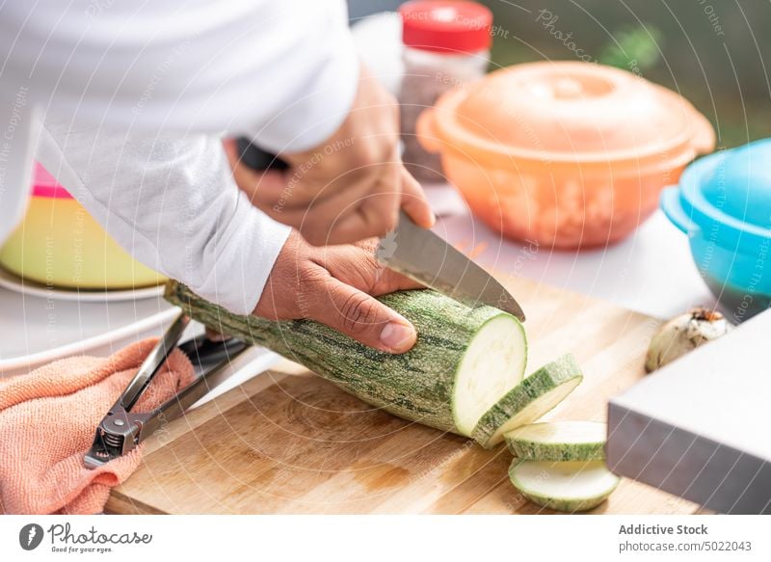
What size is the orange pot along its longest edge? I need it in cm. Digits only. 22.3
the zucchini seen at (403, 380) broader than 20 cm No.
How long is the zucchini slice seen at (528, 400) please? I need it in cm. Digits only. 7.9
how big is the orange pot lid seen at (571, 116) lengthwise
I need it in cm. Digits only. 21.1
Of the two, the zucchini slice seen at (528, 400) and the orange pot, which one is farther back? orange pot
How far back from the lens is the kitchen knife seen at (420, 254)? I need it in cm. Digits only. 91.4
